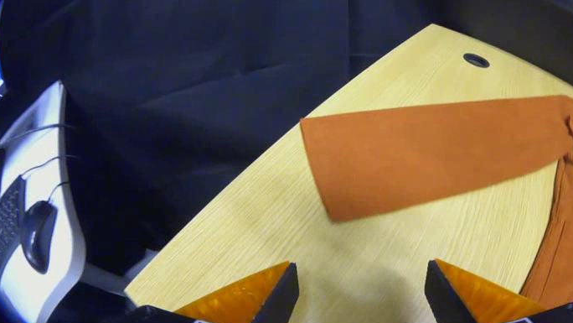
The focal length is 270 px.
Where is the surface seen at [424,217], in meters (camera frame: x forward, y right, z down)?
(0.195, 0.111, 0.054)

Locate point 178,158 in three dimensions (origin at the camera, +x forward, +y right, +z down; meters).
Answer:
(0.799, -0.346, -0.008)

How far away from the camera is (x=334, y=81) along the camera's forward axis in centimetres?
67.1

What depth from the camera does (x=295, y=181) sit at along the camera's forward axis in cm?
23.1

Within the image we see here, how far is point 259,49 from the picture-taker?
1.827 ft

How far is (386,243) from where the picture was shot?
0.607ft

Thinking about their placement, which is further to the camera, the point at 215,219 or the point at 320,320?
the point at 215,219

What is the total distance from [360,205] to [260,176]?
0.092 metres

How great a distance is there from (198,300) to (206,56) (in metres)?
0.556

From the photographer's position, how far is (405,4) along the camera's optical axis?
464 millimetres

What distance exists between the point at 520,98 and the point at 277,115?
0.582 m

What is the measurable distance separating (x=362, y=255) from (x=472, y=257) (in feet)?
0.306

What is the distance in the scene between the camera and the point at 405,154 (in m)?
0.234

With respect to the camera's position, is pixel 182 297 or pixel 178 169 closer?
pixel 182 297

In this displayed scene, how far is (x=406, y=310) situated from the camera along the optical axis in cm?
14.8

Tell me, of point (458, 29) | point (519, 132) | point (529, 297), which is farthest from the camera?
point (458, 29)

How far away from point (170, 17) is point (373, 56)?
506 millimetres

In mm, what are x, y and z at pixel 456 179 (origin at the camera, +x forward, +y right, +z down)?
(210, 155, 20)

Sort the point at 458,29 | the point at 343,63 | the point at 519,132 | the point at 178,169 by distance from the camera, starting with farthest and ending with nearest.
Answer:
the point at 178,169 → the point at 343,63 → the point at 458,29 → the point at 519,132

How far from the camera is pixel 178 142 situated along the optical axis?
28.69 inches

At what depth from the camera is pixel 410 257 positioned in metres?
0.175

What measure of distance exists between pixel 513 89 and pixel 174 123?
743 mm

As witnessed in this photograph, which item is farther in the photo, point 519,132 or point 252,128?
point 252,128
